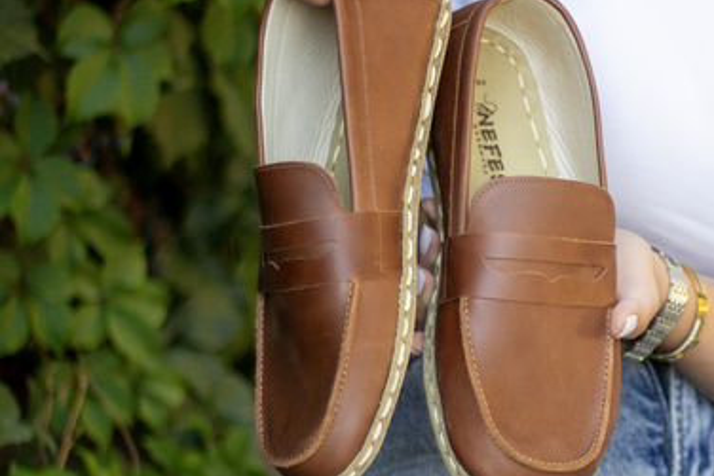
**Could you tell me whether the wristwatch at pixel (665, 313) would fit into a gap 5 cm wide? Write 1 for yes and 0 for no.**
1

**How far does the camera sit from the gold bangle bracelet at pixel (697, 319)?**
About 88.4 cm.

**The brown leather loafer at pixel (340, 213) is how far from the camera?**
About 78.6 cm from the camera.

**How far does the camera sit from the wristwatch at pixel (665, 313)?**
Somewhere near 86.7 cm.

